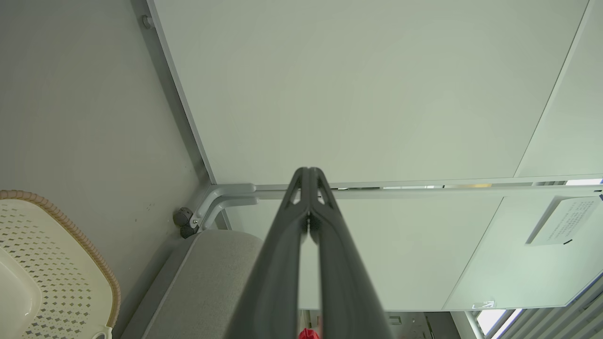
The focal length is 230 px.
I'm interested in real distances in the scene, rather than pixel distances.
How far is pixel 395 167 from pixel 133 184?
833mm

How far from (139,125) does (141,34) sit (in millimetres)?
270

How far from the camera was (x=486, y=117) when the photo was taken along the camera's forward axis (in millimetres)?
711

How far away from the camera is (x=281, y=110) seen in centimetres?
74.6

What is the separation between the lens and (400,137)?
774mm

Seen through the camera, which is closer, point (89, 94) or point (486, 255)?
point (89, 94)

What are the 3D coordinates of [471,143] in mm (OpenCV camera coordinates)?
(569, -60, 768)

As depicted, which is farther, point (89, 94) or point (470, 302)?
point (470, 302)

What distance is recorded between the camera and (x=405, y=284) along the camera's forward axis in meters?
1.264

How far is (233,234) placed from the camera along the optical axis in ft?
2.396

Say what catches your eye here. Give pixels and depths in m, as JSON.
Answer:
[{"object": "basket", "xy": [57, 263], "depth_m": 0.354}]

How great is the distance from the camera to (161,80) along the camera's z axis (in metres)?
0.739

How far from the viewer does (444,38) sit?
600mm

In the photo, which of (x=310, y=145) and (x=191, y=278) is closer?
(x=191, y=278)

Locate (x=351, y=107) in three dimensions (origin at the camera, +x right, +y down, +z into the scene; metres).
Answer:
(0.154, -0.172, 0.726)

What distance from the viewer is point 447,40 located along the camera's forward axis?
1.977 feet

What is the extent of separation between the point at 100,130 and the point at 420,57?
0.837 m

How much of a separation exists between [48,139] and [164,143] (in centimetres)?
33.5
